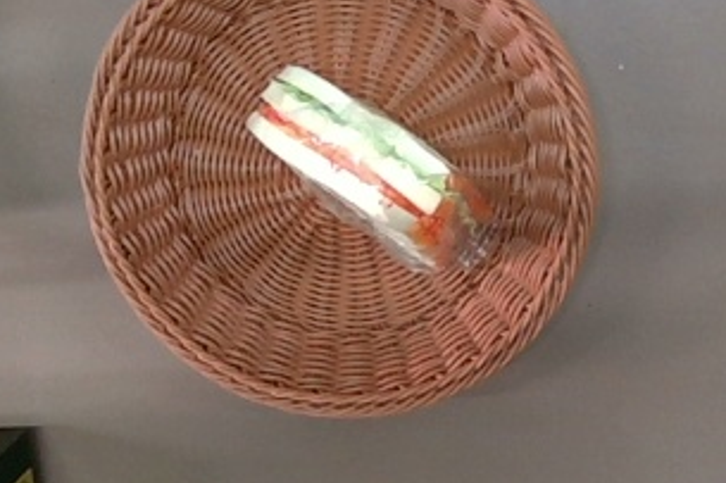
Would it be a mistake to say the sandwich is smaller than the basket seen at (189,291)?
no
Suppose someone pokes the basket seen at (189,291) so it slides right in the picture; does it go away from the centre or toward the centre of the frame?
toward the centre
Suppose the basket seen at (189,291) exactly fills one box and the sandwich exactly fills another. Which box holds the basket seen at (189,291), the bigger box or the smaller box?
the bigger box
